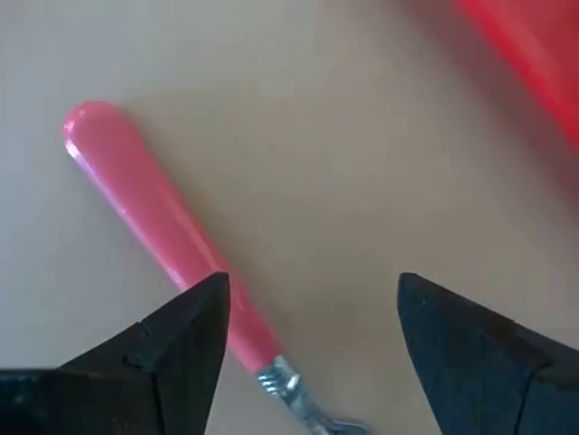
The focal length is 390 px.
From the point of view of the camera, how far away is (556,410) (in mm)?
54

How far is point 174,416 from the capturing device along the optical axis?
0.216ft

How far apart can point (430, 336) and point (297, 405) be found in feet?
0.22

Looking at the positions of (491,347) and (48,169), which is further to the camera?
(48,169)

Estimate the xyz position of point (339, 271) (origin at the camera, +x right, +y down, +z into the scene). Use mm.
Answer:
(17, 19, 137)

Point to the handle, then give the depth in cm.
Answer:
(240, 326), 12.6 cm

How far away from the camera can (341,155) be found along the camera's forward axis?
0.444ft

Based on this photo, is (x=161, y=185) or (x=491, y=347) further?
(x=161, y=185)

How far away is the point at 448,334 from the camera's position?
0.262ft

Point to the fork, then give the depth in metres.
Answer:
(148, 230), 0.123 metres

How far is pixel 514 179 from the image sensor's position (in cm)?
14.1

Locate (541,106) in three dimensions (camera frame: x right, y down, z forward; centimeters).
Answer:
(8.8, -3.9, 13.8)

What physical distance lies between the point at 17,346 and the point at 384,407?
12.9 cm

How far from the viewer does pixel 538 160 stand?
0.14 meters

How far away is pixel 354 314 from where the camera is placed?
13.8cm

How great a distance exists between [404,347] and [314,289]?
39mm

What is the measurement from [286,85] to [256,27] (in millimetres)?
22

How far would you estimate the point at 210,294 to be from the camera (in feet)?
0.29
